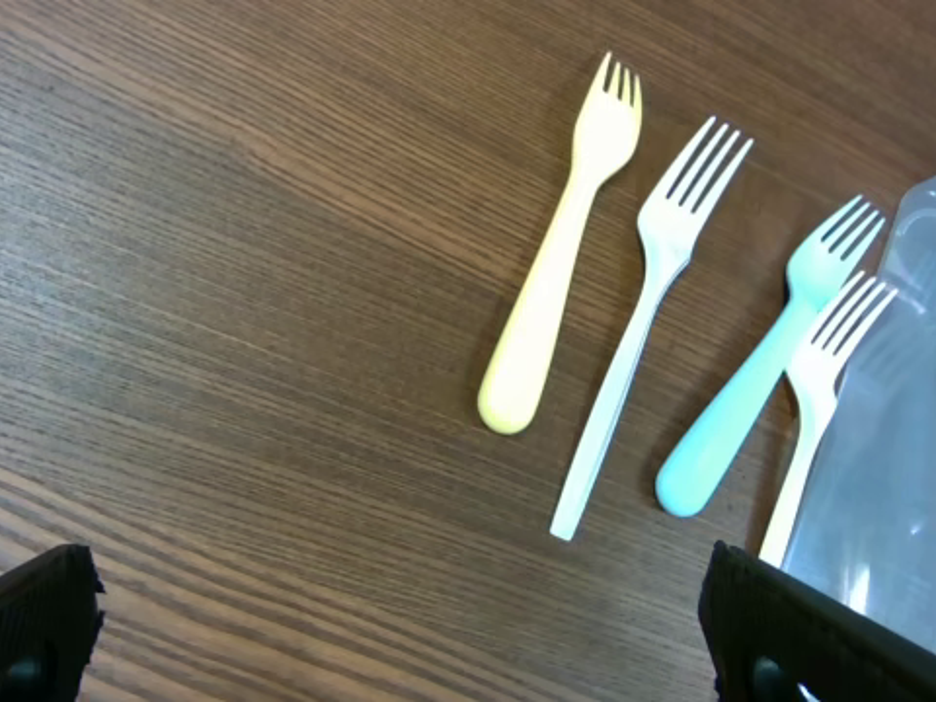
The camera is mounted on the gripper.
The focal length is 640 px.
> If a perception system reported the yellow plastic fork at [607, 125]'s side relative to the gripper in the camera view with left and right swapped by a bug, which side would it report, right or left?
left
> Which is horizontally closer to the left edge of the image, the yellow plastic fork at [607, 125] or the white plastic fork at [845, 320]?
the yellow plastic fork
